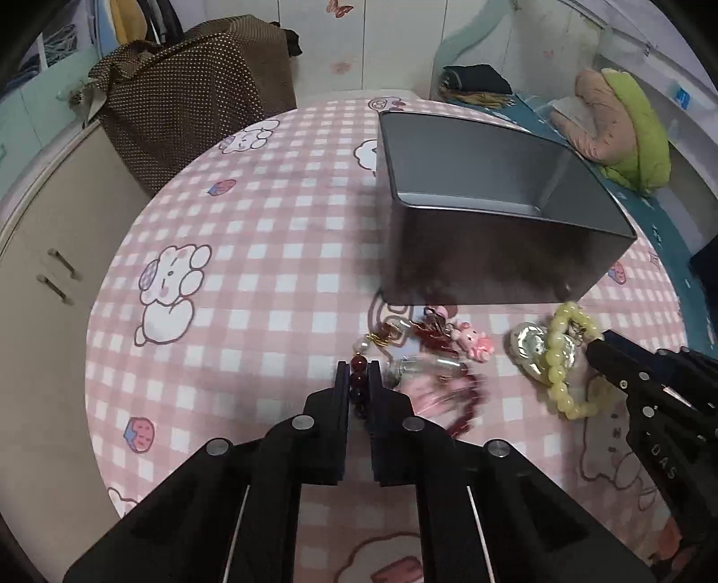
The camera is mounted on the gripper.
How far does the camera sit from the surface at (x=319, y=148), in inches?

~9.2 in.

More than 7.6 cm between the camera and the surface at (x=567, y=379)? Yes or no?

Yes.

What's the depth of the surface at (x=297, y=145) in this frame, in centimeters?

~23.8 cm.

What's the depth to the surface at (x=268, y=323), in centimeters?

~14.4 cm.

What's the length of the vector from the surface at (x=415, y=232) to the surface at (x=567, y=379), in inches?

~4.9 in.

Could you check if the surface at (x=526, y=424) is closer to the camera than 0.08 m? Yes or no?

No.

